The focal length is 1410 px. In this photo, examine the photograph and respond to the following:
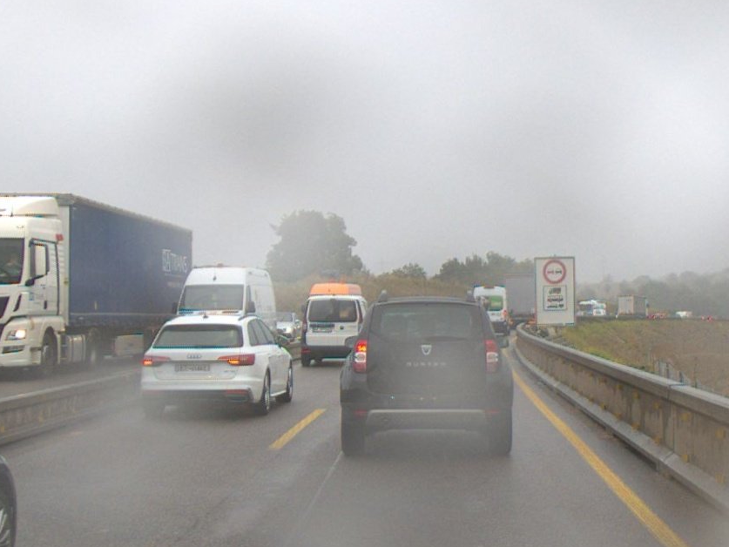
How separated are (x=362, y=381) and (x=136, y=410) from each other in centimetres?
623

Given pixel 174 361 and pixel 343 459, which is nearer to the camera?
pixel 343 459

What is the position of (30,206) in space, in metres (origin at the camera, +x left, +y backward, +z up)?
(7.75, -33.31, 1.48)

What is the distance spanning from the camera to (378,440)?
549 inches

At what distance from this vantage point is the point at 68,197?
3444 cm

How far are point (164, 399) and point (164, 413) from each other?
187 mm

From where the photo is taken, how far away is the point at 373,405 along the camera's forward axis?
1402 cm

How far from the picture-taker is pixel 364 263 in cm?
1402

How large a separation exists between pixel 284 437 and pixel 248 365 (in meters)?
2.88

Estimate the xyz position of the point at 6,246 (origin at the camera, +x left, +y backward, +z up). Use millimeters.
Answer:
(7933, -31813, 550)

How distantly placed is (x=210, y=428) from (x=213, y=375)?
2.26ft

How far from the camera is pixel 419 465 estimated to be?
1392 centimetres

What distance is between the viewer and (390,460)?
45.9 ft

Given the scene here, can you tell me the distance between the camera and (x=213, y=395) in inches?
764

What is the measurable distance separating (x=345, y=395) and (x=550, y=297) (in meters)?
29.3

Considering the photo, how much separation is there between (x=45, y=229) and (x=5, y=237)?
89 cm

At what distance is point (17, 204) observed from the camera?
33.5m

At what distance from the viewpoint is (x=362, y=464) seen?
13987mm

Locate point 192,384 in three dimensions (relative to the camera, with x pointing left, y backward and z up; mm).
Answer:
(2363, -19454, -1454)
